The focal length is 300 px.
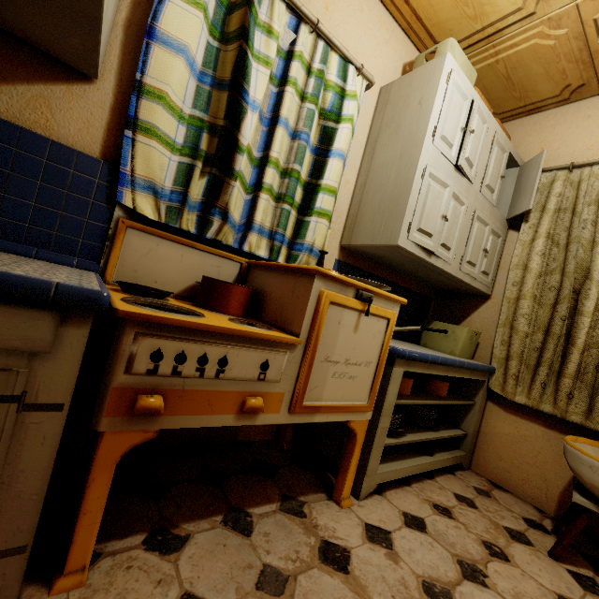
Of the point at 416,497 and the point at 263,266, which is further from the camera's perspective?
the point at 416,497

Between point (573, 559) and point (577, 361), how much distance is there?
41.1 inches

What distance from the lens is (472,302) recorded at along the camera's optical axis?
2.56m

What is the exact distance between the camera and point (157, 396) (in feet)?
2.86

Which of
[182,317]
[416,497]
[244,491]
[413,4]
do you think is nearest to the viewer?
[182,317]

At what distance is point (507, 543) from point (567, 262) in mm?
1789

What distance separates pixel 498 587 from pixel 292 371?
1.22 metres

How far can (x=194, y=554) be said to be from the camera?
1006mm

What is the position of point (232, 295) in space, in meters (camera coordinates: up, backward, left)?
(0.02, -1.29, 0.29)

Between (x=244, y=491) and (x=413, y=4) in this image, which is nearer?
(x=244, y=491)

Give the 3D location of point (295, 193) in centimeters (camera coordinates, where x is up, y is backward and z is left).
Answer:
(60, -169, 2)

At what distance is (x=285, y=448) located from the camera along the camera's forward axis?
187 centimetres

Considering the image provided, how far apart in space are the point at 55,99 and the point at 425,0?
216cm

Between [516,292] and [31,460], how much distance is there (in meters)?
2.75

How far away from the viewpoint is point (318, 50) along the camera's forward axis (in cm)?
165

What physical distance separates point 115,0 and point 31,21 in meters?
0.28

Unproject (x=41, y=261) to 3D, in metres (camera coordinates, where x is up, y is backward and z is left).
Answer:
(0.14, -1.09, 0.94)

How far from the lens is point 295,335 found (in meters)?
1.18

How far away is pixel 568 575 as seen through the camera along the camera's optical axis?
1395 millimetres

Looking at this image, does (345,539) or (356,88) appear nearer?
(345,539)

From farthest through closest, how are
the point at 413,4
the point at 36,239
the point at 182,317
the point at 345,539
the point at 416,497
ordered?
the point at 413,4, the point at 416,497, the point at 345,539, the point at 36,239, the point at 182,317

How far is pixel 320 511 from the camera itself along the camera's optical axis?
138cm

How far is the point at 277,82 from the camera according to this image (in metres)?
1.59
